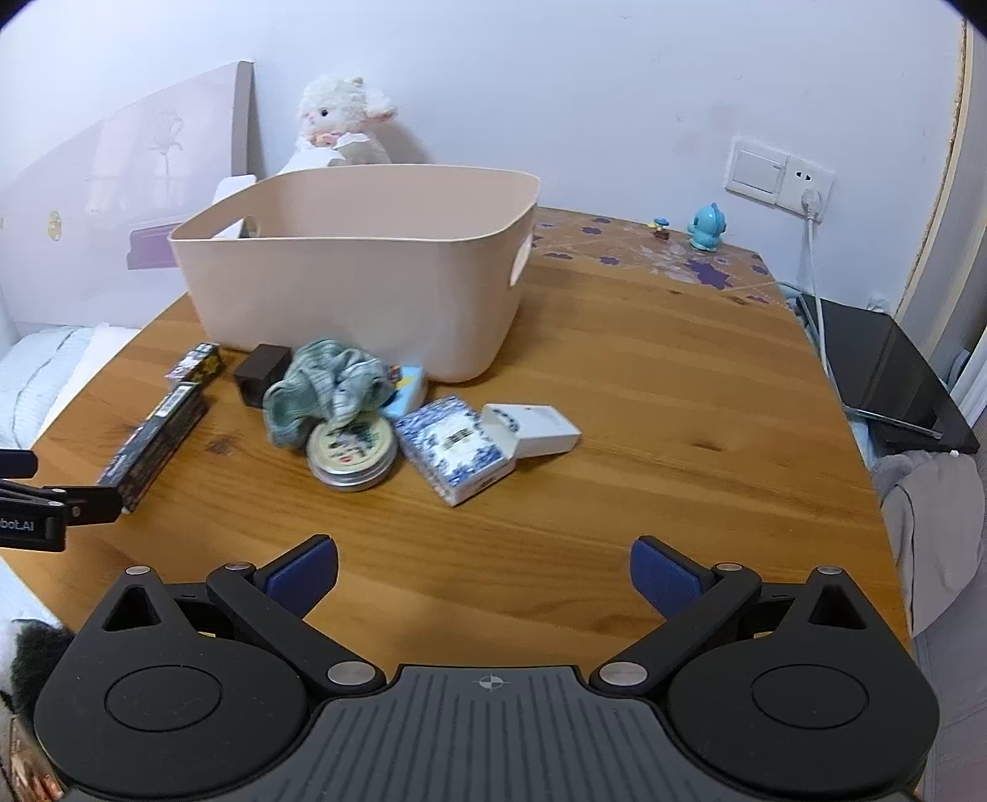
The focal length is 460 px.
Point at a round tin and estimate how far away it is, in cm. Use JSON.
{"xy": [351, 458], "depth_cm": 26.4}
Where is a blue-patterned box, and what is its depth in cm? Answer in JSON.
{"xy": [443, 438], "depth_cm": 27.3}
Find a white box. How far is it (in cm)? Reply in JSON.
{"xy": [525, 430], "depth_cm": 26.6}
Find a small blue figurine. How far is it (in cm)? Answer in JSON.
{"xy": [707, 224], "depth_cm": 54.8}
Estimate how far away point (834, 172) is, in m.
0.47
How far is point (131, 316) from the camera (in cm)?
86.6
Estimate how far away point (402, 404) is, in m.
0.30
